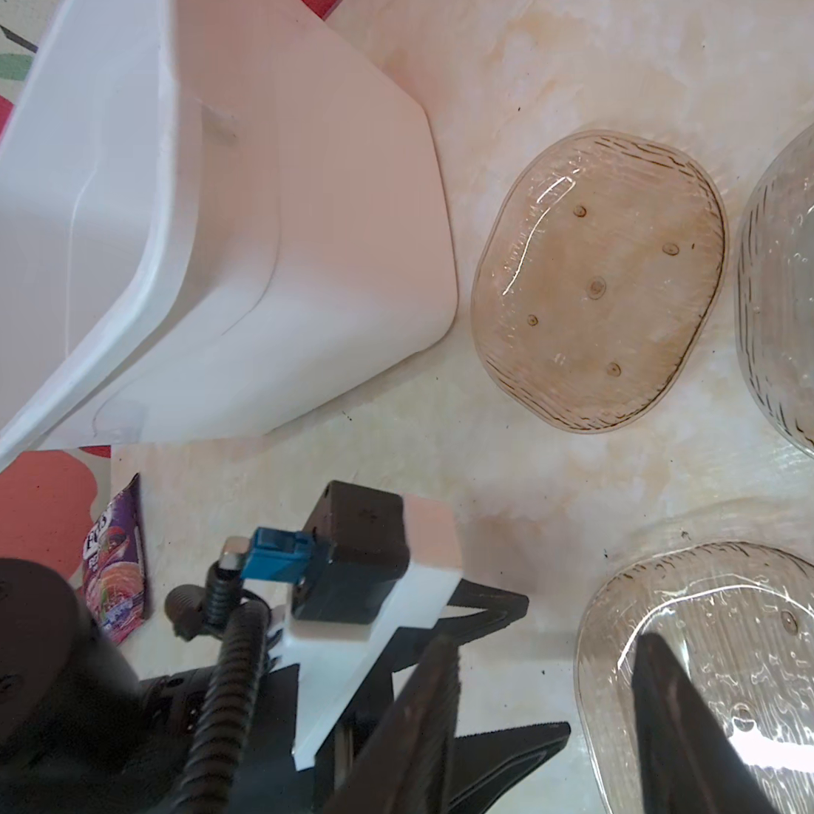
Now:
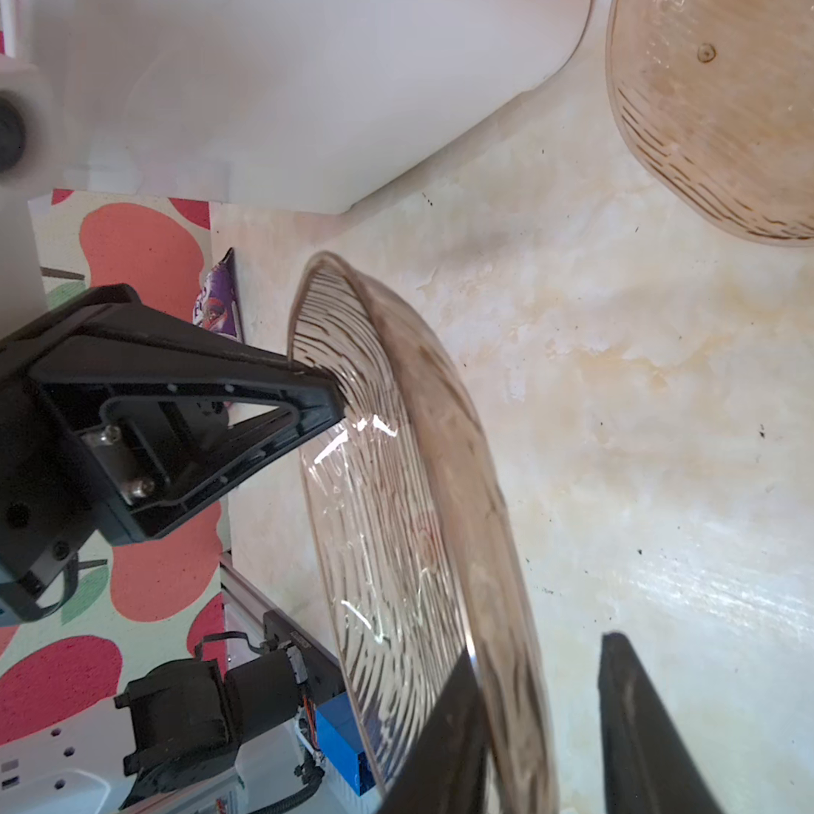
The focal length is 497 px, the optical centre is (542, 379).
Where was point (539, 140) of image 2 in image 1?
[433, 372]
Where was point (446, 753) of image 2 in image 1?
on the gripper
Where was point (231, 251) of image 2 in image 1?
[136, 477]
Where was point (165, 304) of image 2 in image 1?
[54, 542]
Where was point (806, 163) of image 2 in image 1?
[596, 382]
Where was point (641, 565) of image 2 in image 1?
[547, 683]
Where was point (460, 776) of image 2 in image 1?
on the gripper
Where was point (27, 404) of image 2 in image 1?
moved
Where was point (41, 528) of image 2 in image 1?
moved
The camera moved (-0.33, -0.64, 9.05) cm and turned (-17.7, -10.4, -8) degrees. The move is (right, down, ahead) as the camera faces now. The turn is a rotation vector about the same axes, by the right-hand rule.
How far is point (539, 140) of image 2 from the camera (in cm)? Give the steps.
Same point in image 1: (433, 372)
Lens distortion: small, but non-square pixels can throw off triangulation
Estimated depth ≈ 24.7 cm
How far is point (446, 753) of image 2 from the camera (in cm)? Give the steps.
Same point in image 1: it moves with the camera, so can't triangulate
Estimated depth ≈ 6.6 cm
